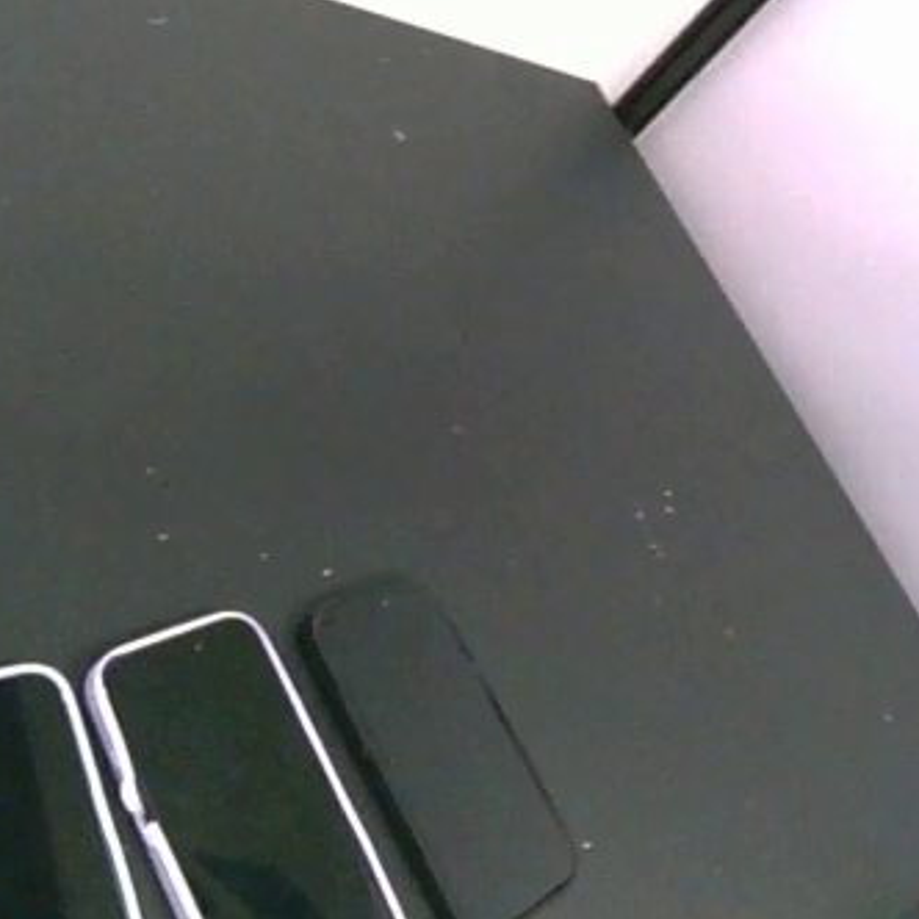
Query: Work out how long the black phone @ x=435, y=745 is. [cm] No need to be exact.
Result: 15 centimetres
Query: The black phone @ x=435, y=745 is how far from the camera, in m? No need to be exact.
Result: 0.47 metres
